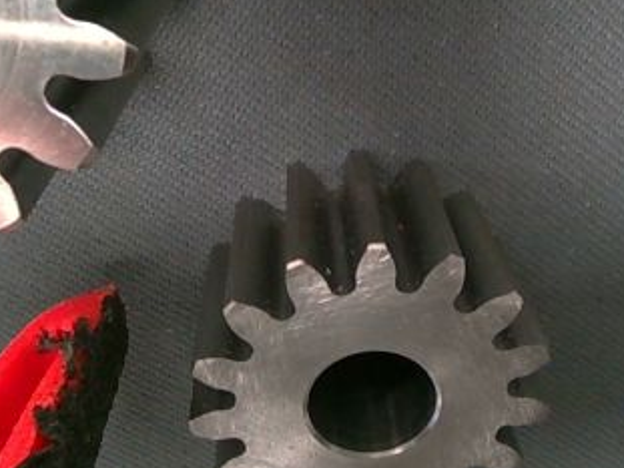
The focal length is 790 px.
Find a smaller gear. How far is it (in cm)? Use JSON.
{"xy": [374, 302], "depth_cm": 8.5}
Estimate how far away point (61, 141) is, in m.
0.070
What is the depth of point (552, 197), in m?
0.110
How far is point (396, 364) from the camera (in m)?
0.100
